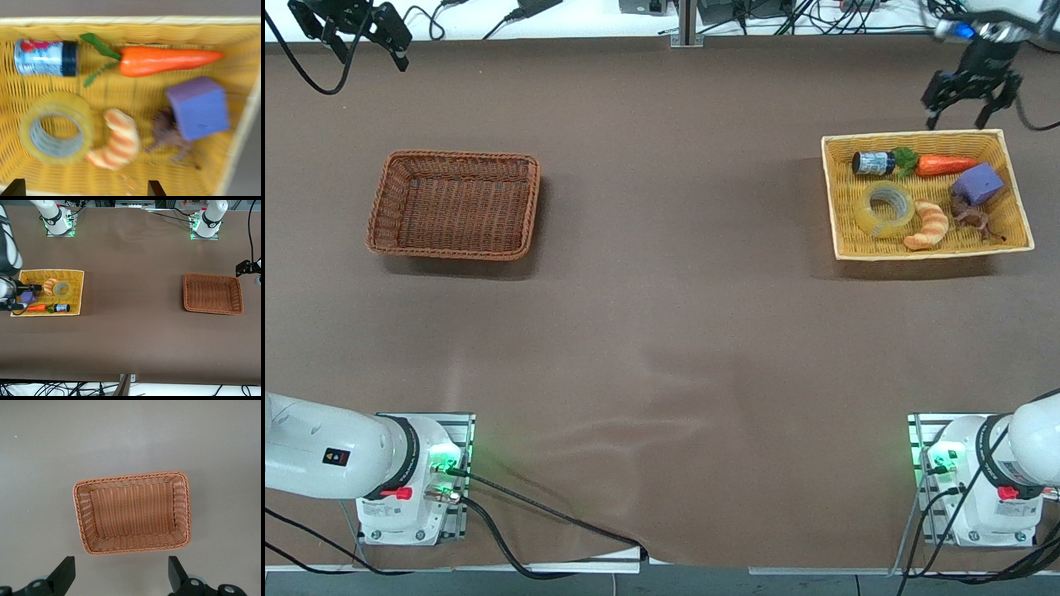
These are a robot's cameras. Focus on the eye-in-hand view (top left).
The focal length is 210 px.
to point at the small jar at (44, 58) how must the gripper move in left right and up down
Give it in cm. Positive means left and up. (6.0, 11.1)
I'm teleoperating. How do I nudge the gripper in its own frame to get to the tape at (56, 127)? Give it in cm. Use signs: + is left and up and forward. (6.8, 0.4, 20.6)
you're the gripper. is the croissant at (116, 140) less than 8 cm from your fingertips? no
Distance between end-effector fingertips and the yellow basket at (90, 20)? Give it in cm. 16.7
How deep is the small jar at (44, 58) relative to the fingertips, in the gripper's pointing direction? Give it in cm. 11.0
